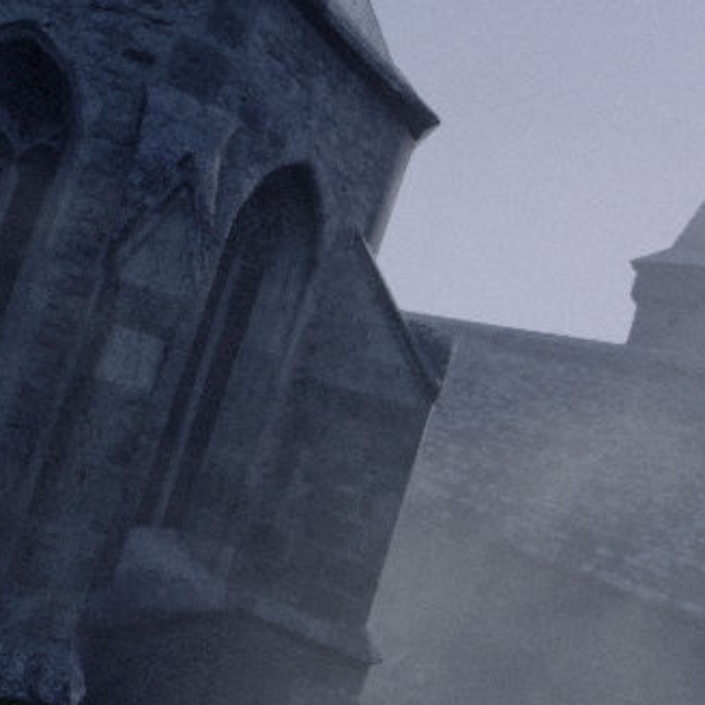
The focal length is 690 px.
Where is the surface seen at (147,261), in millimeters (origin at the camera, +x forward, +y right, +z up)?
(4012, -1252, 553)

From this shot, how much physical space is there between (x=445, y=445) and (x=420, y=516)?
9.03 ft

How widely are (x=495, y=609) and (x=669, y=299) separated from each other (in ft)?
70.5

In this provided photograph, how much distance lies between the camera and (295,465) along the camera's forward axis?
685 cm

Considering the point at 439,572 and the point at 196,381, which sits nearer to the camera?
the point at 196,381

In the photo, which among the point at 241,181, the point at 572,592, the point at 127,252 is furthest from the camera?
the point at 572,592

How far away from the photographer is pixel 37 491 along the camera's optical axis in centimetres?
380

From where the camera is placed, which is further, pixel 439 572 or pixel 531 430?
pixel 531 430

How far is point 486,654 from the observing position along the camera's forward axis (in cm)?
1529

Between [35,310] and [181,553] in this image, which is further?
[181,553]

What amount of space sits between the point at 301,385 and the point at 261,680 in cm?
281

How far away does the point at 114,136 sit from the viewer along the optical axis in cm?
488

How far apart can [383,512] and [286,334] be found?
1.94m

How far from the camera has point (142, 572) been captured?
221 inches

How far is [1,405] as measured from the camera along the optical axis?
4.65 metres

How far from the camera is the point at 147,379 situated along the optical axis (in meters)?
4.04

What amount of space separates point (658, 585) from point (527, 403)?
6.95 m

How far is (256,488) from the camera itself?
6617mm

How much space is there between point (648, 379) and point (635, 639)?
857cm

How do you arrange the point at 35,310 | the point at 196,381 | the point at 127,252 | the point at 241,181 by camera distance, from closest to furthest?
the point at 127,252
the point at 35,310
the point at 241,181
the point at 196,381

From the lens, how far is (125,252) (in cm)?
395

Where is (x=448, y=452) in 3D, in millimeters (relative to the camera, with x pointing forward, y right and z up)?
(18643, 2383, -2616)

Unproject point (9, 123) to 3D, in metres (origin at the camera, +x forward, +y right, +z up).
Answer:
(5.29, -2.82, 1.88)
